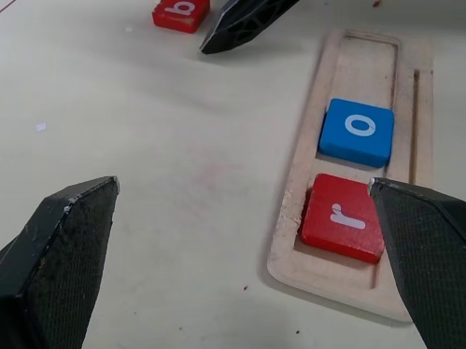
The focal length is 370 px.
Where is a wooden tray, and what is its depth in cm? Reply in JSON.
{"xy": [384, 71], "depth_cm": 20.7}
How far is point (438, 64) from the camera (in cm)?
21.1
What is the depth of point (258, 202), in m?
0.163
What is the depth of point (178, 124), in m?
0.191
